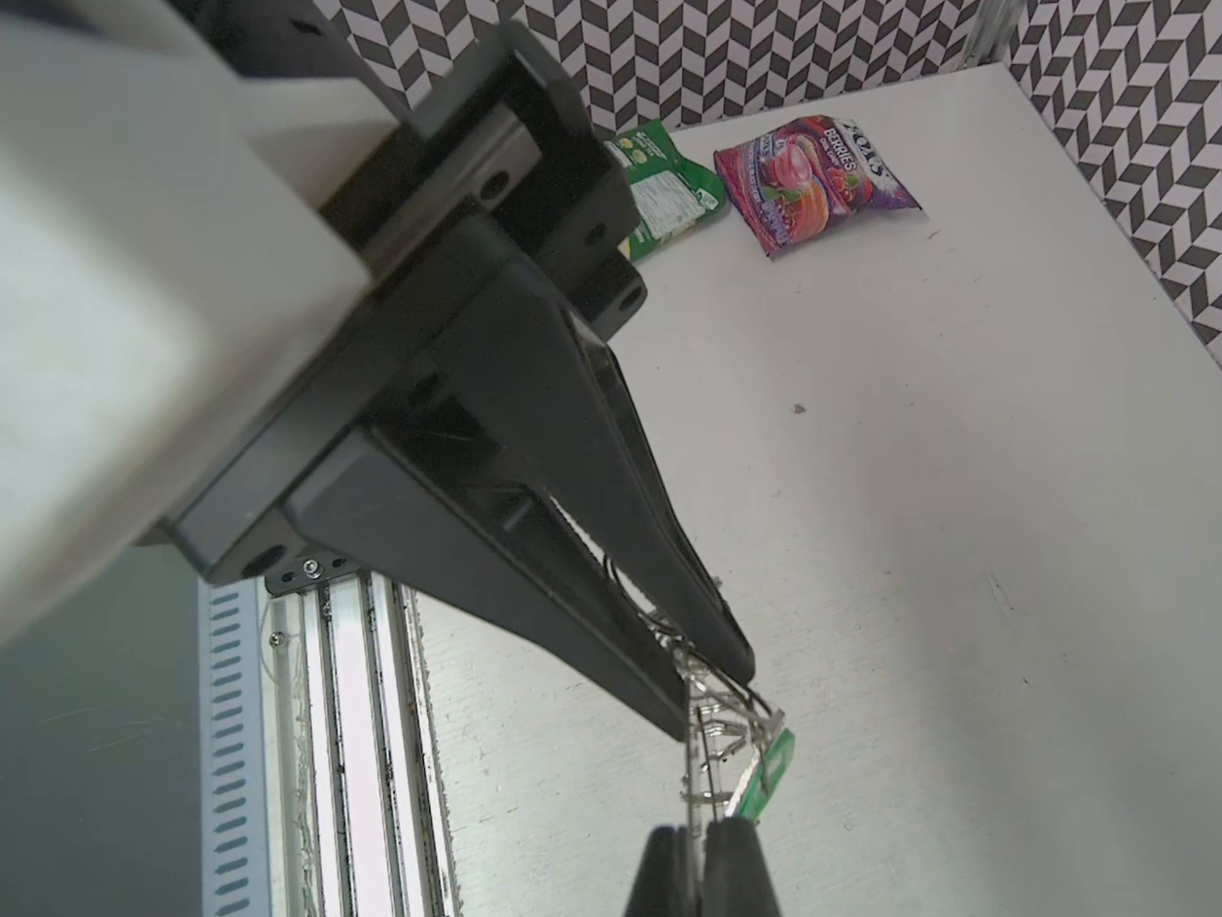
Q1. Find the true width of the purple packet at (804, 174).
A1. I'd put it at 6.0 in.

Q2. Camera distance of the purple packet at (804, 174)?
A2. 24.0 in or so.

